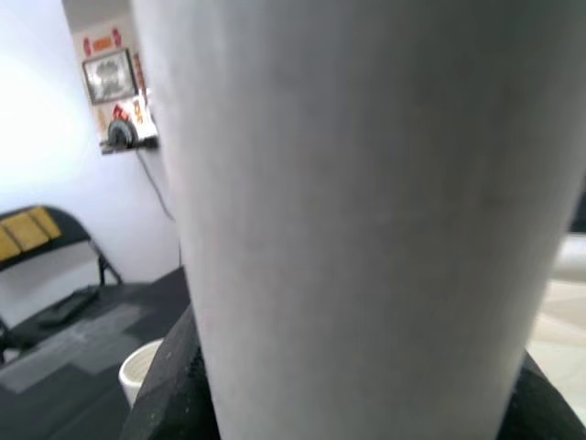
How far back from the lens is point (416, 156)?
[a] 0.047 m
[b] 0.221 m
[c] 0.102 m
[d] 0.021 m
a
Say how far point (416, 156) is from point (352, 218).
0.011 m
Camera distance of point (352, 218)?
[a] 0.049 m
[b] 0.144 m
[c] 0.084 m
a
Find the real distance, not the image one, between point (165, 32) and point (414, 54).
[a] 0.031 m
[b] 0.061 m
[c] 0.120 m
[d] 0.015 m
a
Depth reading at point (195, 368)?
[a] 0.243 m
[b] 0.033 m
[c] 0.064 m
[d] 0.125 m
c
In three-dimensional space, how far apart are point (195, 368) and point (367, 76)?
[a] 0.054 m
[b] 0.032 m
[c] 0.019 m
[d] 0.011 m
a
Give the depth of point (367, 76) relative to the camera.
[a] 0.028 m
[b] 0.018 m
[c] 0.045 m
c
